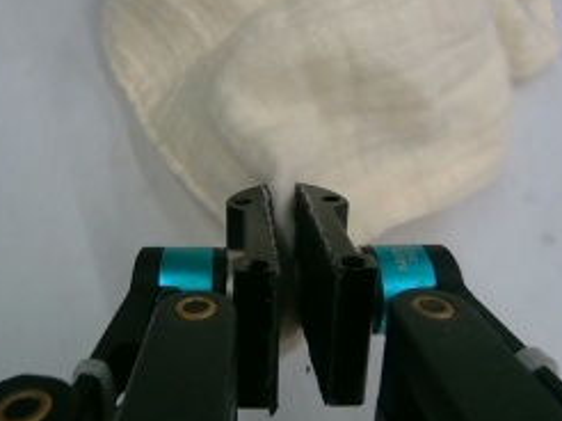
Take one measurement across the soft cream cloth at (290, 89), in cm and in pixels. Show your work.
Actual size ≈ 13.4 cm
Edges: (124, 89), (510, 89)
Apparent size = 510 − 124 = 386 px
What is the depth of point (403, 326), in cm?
6.7
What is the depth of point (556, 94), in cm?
17.6
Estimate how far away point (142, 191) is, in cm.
15.3
